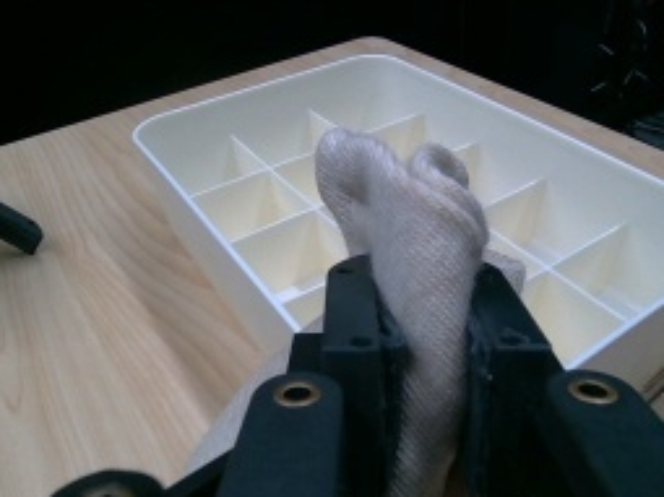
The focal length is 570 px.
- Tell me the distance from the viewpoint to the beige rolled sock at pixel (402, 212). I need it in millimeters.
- About 91 mm from the camera.
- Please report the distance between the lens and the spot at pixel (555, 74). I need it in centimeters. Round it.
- The spot at pixel (555, 74) sits about 140 cm away.
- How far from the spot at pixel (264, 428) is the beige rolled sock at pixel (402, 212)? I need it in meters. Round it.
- The distance is about 0.04 m.
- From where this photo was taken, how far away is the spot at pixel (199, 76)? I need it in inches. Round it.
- That's 33 in.
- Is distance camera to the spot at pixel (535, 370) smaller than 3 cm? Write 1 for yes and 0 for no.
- 0
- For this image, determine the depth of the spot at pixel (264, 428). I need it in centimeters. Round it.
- The spot at pixel (264, 428) sits about 6 cm away.
